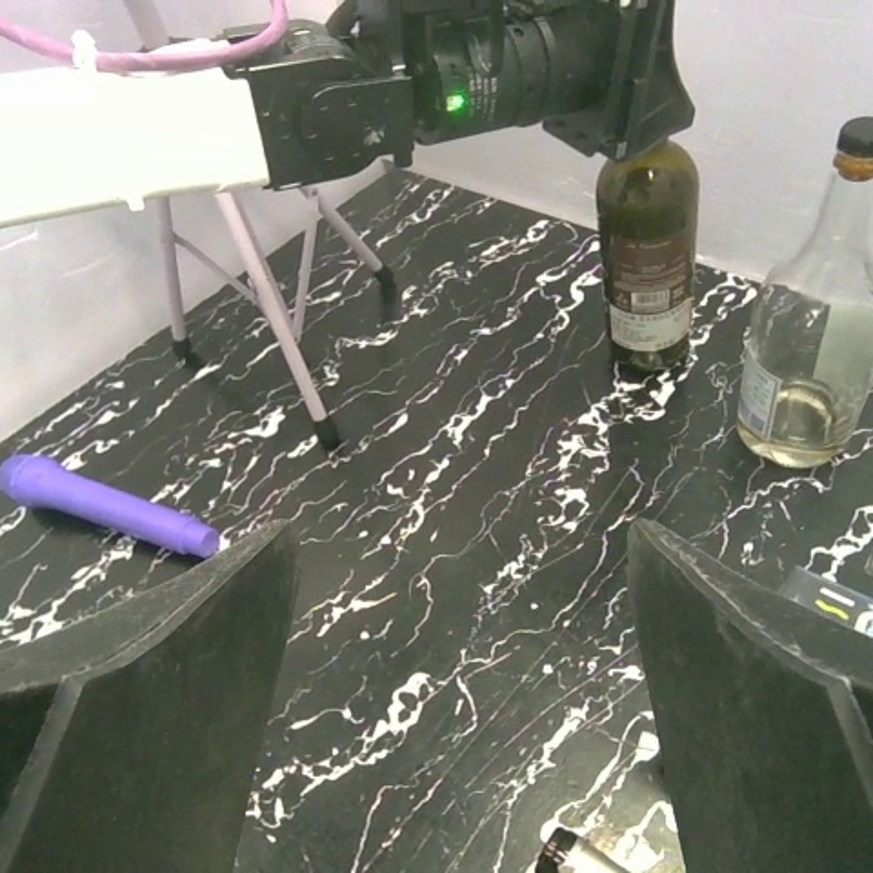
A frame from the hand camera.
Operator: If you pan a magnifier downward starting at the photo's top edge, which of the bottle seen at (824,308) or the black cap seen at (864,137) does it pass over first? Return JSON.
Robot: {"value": "the black cap"}
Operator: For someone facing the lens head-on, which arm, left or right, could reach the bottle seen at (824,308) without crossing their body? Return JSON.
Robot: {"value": "left"}
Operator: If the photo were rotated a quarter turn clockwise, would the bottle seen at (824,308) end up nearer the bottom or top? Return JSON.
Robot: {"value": "bottom"}
